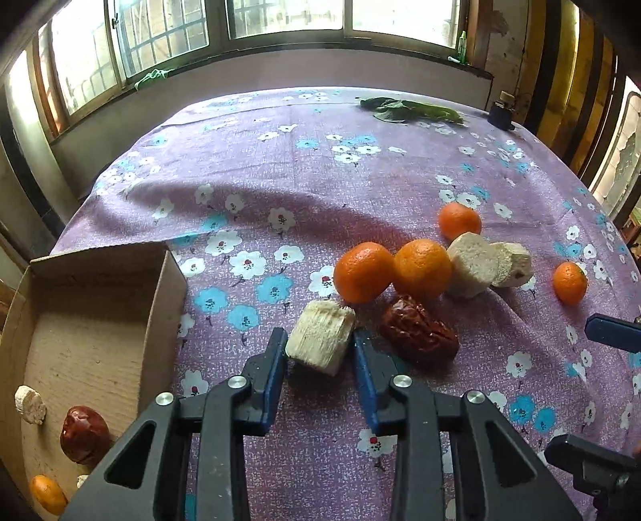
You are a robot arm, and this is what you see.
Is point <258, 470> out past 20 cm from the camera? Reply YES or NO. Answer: NO
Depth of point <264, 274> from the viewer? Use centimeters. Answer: 15.6 cm
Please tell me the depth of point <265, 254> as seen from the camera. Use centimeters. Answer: 16.5 cm
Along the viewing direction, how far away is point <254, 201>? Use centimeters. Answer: 17.6 cm
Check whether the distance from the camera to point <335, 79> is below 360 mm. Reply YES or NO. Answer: NO
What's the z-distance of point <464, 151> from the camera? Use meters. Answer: 0.269 m
